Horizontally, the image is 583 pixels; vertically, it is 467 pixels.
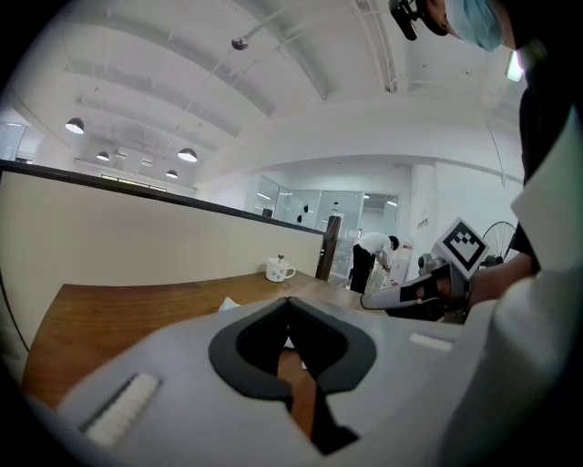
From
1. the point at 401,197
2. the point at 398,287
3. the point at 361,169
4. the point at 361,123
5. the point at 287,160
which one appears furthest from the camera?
the point at 361,169

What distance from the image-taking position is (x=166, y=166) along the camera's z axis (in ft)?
11.10

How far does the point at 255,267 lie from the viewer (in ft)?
2.10

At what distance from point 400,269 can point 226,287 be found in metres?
2.76

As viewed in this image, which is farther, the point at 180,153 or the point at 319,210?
the point at 319,210

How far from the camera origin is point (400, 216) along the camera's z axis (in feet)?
8.86

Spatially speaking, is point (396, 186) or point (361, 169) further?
point (361, 169)

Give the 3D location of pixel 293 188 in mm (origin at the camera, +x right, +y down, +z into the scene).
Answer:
(200, -1466, 4491)

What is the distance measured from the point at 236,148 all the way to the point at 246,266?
4185 mm

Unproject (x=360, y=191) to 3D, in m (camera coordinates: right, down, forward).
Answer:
(1.992, -1.096, 3.437)

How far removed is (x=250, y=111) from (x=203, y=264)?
3906 millimetres

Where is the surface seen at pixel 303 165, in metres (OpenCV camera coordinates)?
(0.299, -1.244, 2.416)

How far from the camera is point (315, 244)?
3.881 feet

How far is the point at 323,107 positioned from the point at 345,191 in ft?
7.52

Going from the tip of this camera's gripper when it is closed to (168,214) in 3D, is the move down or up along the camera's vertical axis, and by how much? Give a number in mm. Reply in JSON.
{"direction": "up", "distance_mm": 103}

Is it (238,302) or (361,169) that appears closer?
(238,302)

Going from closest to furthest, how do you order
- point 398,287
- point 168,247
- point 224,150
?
point 398,287, point 168,247, point 224,150

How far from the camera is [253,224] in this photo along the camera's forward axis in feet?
1.96

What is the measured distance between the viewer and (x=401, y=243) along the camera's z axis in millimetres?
2118

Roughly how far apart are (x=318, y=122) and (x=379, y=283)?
149.49 inches

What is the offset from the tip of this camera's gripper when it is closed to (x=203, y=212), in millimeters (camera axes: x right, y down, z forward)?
(-287, -116, 301)

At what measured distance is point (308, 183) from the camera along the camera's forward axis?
420.7 centimetres

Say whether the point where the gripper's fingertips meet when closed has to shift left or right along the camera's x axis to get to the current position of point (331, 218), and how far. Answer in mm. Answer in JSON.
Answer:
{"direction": "right", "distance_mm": 612}

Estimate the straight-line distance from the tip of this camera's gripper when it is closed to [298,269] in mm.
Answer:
915

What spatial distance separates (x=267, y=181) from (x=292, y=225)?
361.3 centimetres

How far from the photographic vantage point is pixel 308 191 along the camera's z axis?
4.39m

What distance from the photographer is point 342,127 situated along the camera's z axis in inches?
71.71
